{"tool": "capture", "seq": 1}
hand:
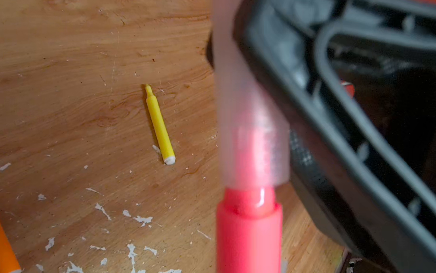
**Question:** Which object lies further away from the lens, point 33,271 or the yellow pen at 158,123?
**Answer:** yellow pen at 158,123

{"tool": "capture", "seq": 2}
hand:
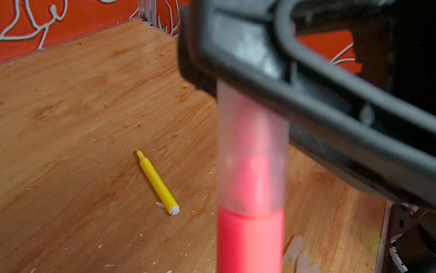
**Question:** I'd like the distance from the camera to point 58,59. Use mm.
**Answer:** 570

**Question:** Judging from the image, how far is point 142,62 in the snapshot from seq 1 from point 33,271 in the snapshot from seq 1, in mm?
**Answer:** 297

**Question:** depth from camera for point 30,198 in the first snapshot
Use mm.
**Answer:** 270

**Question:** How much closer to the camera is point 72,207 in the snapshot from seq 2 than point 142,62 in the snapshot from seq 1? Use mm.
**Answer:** 82

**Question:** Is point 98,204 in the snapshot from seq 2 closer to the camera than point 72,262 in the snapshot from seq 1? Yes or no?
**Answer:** No.

